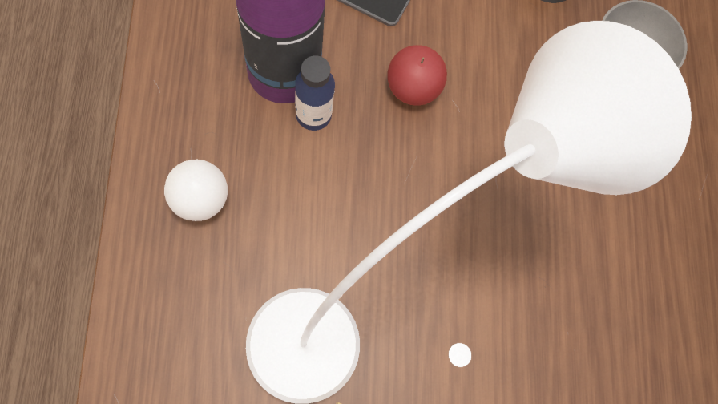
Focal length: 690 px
shallower of the bottle at (314, 94) and the point at (514, 82): bottle at (314, 94)
greater camera distance (the point at (441, 204), the ball at (195, 190)): ball at (195, 190)
which farther the point at (41, 39) or the point at (696, 119): point at (41, 39)
spatial distance the coin at (459, 355) to the bottle at (314, 94) (m): 0.322
the coin at (459, 355) distance from viewpoint (m): 0.756
the point at (490, 138) camera depth (m): 0.832
estimated depth of the point at (671, 36) (m): 0.866
